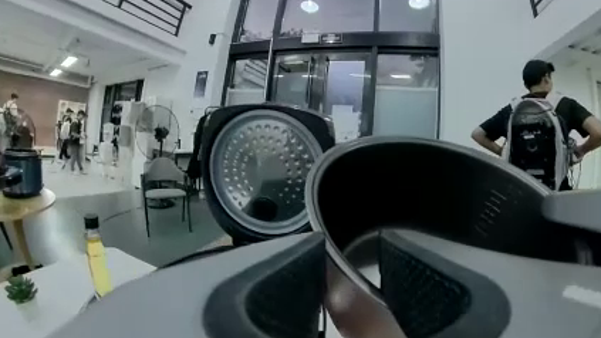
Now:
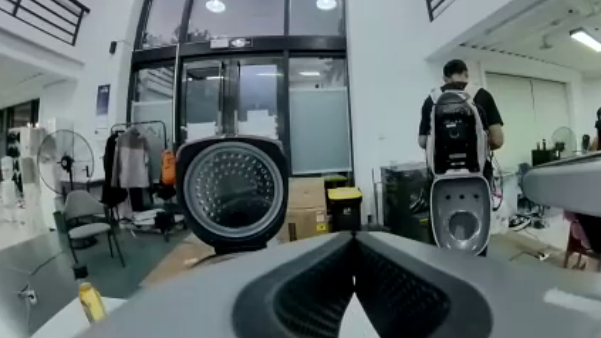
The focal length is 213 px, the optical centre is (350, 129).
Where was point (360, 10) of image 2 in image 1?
[453, 7]
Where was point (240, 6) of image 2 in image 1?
[333, 6]
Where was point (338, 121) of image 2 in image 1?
[425, 124]
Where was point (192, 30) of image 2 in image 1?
[288, 29]
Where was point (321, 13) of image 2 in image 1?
[414, 12]
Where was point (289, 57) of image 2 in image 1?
[377, 53]
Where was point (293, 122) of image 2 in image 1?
[377, 121]
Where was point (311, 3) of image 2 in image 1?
[403, 2]
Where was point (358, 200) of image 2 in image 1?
hidden
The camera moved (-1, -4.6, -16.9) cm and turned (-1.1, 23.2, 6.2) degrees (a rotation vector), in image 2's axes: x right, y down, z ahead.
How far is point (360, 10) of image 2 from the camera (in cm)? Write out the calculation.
Same point in image 1: (453, 7)
Lens distortion: too large to triangulate
Depth by eye: about 296.1 cm
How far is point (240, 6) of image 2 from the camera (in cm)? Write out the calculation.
Same point in image 1: (333, 6)
Lens distortion: too large to triangulate
Depth by eye: about 288.6 cm
